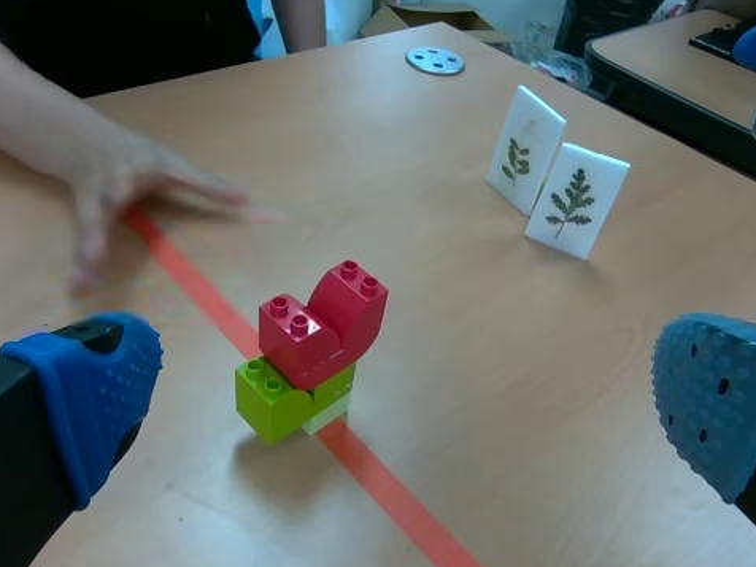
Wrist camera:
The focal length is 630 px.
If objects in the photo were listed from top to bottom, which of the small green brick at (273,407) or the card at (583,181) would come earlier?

The card.

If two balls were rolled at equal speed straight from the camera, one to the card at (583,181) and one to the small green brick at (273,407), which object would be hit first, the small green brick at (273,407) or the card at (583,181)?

The small green brick.

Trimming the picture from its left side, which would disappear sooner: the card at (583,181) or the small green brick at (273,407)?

The small green brick.

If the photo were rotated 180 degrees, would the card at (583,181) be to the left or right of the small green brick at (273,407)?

Left.

